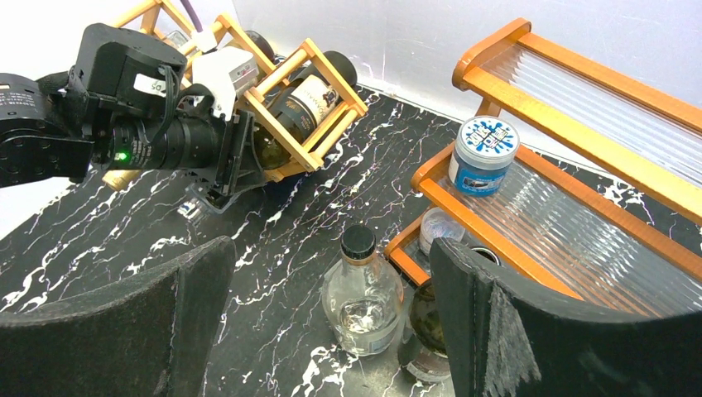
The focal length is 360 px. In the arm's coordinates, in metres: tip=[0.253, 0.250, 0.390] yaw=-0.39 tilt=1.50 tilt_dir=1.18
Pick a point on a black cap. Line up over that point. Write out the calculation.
Black cap: pixel (359, 236)
Going straight down, the gripper lands at: (366, 389)
Error right in the image: about 0.008 m
Error up in the image: about 0.073 m
Image right, in the arm's axes = (cos(yaw), sin(yaw)) = (cos(-0.39), sin(-0.39)) = (0.925, -0.380)
Image up, in the arm's axes = (-sin(yaw), cos(yaw)) = (0.380, 0.925)
Move = error right * image right + error up * image up = 0.008 * (0.925, -0.380) + 0.073 * (0.380, 0.925) = (0.035, 0.064) m
New position = tip + move = (0.253, 0.250) + (0.035, 0.064) = (0.288, 0.314) m
Distance to move = sqrt(0.035^2 + 0.064^2) = 0.073 m
Lined up already (within 0.02 m)? 0.073 >= 0.02, so no
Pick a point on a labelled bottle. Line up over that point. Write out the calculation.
Labelled bottle: pixel (362, 289)
Going straight down, the gripper lands at: (366, 389)
Error right in the image: about 0.006 m
Error up in the image: about 0.057 m
Image right, in the arm's axes = (cos(yaw), sin(yaw)) = (cos(-0.39), sin(-0.39)) = (0.925, -0.380)
Image up, in the arm's axes = (-sin(yaw), cos(yaw)) = (0.380, 0.925)
Move = error right * image right + error up * image up = 0.006 * (0.925, -0.380) + 0.057 * (0.380, 0.925) = (0.027, 0.050) m
New position = tip + move = (0.253, 0.250) + (0.027, 0.050) = (0.280, 0.300) m
Distance to move = sqrt(0.027^2 + 0.050^2) = 0.057 m
Lined up already (within 0.02 m)? 0.057 >= 0.02, so no
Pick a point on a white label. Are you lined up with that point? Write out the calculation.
White label: pixel (147, 84)
Going straight down, the gripper lands at: (366, 389)
Error right in the image: about -0.158 m
Error up in the image: about 0.177 m
Image right, in the arm's axes = (cos(yaw), sin(yaw)) = (cos(-0.39), sin(-0.39)) = (0.925, -0.380)
Image up, in the arm's axes = (-sin(yaw), cos(yaw)) = (0.380, 0.925)
Move = error right * image right + error up * image up = -0.158 * (0.925, -0.380) + 0.177 * (0.380, 0.925) = (-0.079, 0.224) m
New position = tip + move = (0.253, 0.250) + (-0.079, 0.224) = (0.174, 0.474) m
Distance to move = sqrt((-0.079)^2 + 0.224^2) = 0.238 m
Lined up (within 0.02 m)? 0.238 >= 0.02, so no
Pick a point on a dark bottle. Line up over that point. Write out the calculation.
Dark bottle: pixel (422, 357)
Going straight down, the gripper lands at: (366, 389)
Error right in the image: about 0.059 m
Error up in the image: about 0.006 m
Image right, in the arm's axes = (cos(yaw), sin(yaw)) = (cos(-0.39), sin(-0.39)) = (0.925, -0.380)
Image up, in the arm's axes = (-sin(yaw), cos(yaw)) = (0.380, 0.925)
Move = error right * image right + error up * image up = 0.059 * (0.925, -0.380) + 0.006 * (0.380, 0.925) = (0.057, -0.017) m
New position = tip + move = (0.253, 0.250) + (0.057, -0.017) = (0.310, 0.233) m
Distance to move = sqrt(0.057^2 + (-0.017)^2) = 0.059 m
Lined up already (within 0.02 m)? 0.059 >= 0.02, so no
